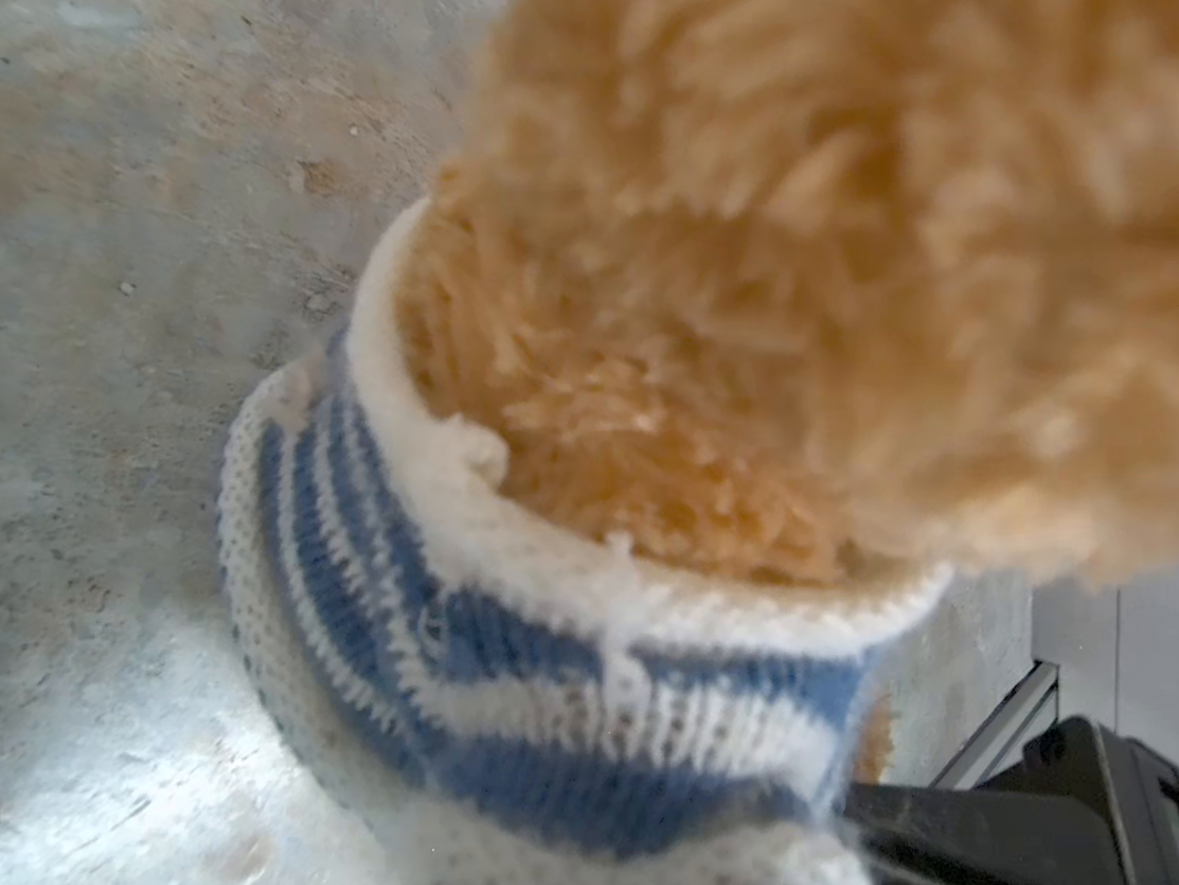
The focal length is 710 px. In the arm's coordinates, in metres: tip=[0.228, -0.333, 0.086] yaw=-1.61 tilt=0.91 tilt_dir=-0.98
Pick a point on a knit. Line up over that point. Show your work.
Knit: pixel (597, 753)
Spot straight below the gripper: (609, 805)
Gap right in the picture ≈ -0.021 m
Gap up in the picture ≈ 0.018 m
Picture right, in the arm's axes = (cos(yaw), sin(yaw)) = (cos(-1.61), sin(-1.61)) = (-0.039, -0.999)
Picture up, in the arm's axes = (-sin(yaw), cos(yaw)) = (0.999, -0.039)
Move = gap right × picture right + gap up × picture up = -0.021 × (-0.039, -0.999) + 0.018 × (0.999, -0.039) = (0.019, 0.020) m
New position = tip + move = (0.228, -0.333) + (0.019, 0.020) = (0.247, -0.313) m
Distance to move = √(0.019² + 0.020²) = 0.028 m
Lined up already (within 0.02 m)? 0.028 ≥ 0.02, so no
